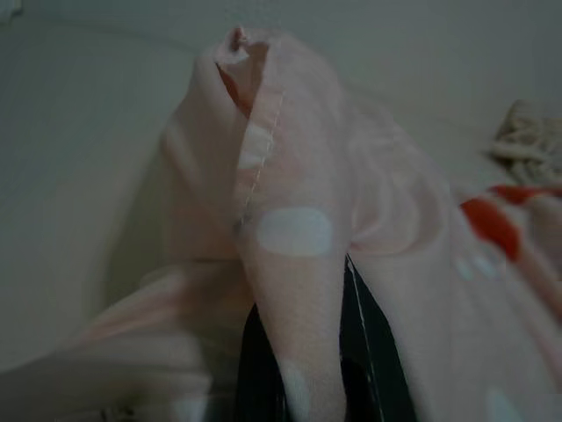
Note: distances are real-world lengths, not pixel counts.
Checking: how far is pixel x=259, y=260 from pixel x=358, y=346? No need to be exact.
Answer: My estimate is 2 centimetres.
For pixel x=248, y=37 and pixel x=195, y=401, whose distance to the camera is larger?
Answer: I'd go with pixel x=248, y=37.
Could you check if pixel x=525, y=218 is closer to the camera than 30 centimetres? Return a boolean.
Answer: True
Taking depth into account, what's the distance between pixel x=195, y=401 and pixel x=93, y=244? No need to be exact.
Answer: That's roughly 31 centimetres.
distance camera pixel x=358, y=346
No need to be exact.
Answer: Roughly 6 centimetres.
